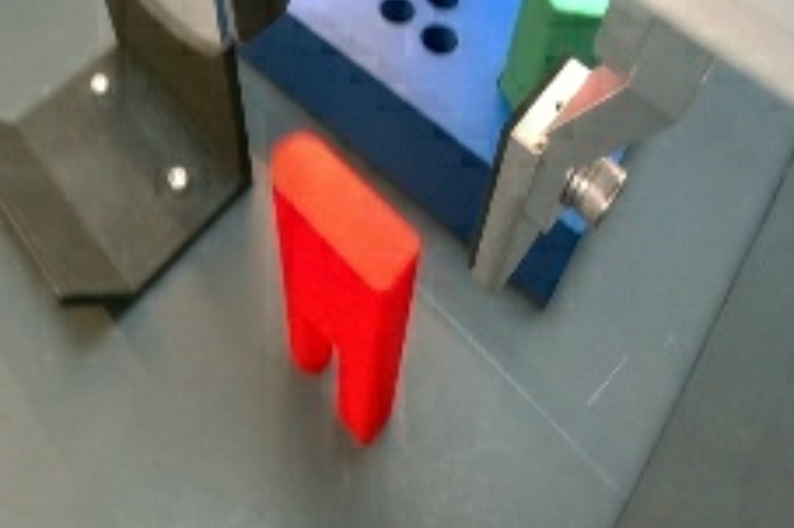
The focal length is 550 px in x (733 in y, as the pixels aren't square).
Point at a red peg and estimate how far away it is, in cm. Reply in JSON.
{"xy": [348, 260], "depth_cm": 15.9}
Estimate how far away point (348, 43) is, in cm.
27.4
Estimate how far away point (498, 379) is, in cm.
25.0
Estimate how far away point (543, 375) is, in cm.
25.1
